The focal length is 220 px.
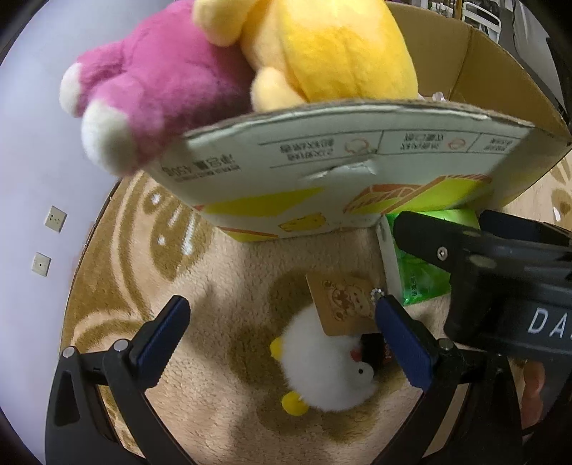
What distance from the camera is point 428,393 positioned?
0.146 feet

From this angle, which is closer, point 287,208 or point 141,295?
point 287,208

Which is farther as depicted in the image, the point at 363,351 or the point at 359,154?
the point at 363,351

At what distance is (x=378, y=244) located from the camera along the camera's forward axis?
0.459 feet

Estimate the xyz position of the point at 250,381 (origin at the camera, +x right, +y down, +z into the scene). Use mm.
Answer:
(-21, 95, 118)

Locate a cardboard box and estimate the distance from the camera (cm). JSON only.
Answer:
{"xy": [357, 171], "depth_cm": 7.5}

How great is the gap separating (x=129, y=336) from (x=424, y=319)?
246 millimetres

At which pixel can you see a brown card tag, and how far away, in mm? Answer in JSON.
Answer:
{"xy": [343, 304], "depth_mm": 108}

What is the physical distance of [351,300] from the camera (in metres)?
0.112

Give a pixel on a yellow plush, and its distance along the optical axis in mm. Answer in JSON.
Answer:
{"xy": [332, 49], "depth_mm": 35}

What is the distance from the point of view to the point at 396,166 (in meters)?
0.071

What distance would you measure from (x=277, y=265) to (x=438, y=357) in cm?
11.1

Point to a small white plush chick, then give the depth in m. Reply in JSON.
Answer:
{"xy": [325, 368], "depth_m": 0.085}

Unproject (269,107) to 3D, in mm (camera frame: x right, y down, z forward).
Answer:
(-3, -31, 48)

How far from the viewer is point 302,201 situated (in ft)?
0.318

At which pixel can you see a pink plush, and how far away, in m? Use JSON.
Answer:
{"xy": [157, 85], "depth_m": 0.037}

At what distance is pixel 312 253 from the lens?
145 mm

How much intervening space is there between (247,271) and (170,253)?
8.1 centimetres

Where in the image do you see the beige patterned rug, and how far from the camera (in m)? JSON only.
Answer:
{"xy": [171, 229], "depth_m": 0.184}

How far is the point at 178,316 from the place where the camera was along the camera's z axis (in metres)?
0.088

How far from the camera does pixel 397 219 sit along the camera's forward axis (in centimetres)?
9.9

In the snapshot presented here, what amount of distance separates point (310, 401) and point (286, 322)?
0.177 feet

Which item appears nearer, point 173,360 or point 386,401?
point 386,401
